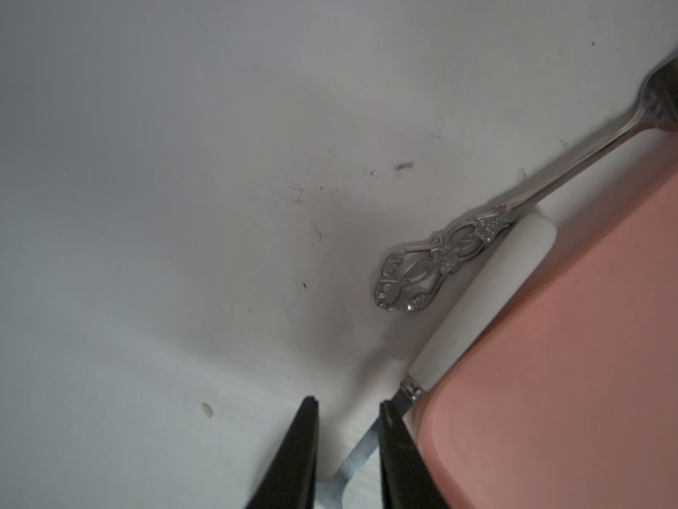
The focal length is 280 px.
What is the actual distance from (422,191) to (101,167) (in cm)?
13.5

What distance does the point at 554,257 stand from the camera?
119 mm

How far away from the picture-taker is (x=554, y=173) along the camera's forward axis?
4.67 inches

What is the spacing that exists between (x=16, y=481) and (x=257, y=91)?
184 millimetres

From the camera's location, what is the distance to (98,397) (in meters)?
0.126

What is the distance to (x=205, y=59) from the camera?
12.1 centimetres

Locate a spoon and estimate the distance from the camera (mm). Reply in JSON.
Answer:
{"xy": [478, 304], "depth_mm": 117}

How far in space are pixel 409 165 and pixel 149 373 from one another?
138 millimetres

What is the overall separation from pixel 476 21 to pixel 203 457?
0.210 metres

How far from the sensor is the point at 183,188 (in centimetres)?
12.3

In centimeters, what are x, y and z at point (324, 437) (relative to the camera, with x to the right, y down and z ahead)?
(-0.6, 7.4, 12.5)

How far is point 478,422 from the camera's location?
0.122 meters

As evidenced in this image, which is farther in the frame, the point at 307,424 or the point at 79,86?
the point at 79,86

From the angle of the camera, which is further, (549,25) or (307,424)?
(549,25)

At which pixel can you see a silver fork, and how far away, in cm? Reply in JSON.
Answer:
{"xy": [534, 193], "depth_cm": 11.9}

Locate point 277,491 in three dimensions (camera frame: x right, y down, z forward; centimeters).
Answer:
(-1.3, 4.7, 6.2)

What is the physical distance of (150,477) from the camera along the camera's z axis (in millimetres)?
127

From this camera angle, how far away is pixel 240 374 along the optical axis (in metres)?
0.125

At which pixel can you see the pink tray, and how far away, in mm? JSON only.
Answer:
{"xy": [609, 308], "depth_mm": 117}
